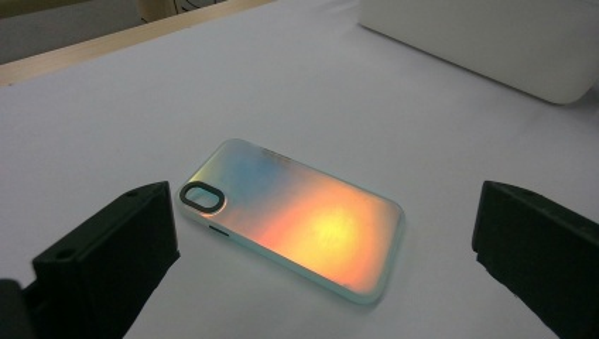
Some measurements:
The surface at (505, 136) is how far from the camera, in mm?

276mm

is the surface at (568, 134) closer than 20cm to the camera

no

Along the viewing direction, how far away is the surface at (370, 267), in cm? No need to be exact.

18cm

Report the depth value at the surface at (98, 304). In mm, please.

61mm

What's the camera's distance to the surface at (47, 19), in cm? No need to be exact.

183cm

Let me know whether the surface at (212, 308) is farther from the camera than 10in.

no

